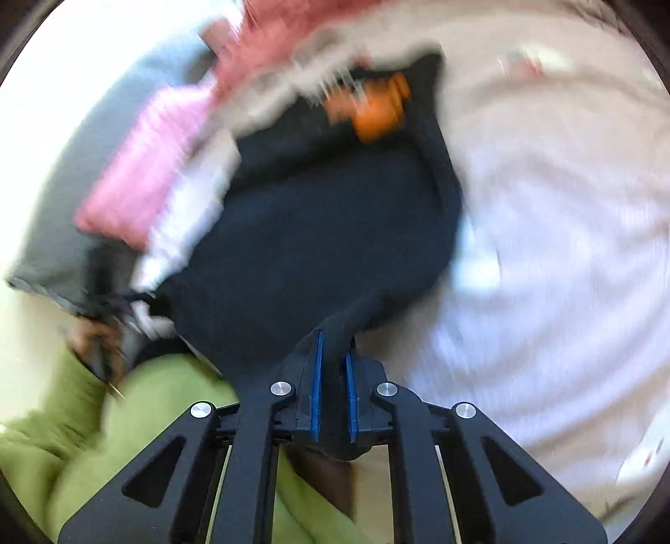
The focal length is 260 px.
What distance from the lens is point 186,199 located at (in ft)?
1.990

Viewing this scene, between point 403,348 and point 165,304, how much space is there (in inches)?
13.01

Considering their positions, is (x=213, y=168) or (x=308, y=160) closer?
(x=308, y=160)

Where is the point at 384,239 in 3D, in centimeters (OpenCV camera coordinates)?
(3.9, -2.7, 19.5)

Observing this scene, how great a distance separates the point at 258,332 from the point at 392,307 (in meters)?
0.131

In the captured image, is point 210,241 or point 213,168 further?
point 213,168

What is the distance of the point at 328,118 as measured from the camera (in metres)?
0.298

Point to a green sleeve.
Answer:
[62,419]

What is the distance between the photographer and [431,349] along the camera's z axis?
0.506 ft

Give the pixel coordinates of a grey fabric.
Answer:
[62, 209]

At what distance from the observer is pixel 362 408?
74 millimetres

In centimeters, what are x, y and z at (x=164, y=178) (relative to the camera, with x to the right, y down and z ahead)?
(-56.4, -32.3, 68.2)

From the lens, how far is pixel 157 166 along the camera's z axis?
67.9 centimetres

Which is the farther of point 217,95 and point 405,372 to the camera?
point 217,95

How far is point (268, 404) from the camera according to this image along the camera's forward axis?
72 millimetres

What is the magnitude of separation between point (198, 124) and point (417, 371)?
0.969m

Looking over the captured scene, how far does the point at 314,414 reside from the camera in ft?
0.232

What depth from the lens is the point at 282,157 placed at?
32.2cm

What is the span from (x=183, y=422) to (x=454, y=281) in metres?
0.168
